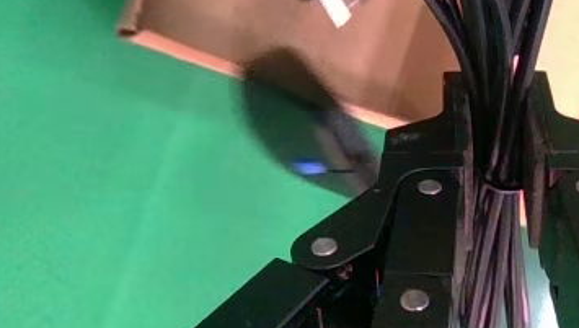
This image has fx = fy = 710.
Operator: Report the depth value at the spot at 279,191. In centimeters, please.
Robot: 43.2 centimeters
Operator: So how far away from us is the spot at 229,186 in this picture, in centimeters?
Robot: 42.1 centimeters
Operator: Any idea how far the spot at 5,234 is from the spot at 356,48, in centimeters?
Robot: 20.6 centimeters
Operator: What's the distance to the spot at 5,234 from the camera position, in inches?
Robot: 15.2 inches
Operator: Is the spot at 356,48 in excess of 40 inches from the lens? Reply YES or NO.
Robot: NO
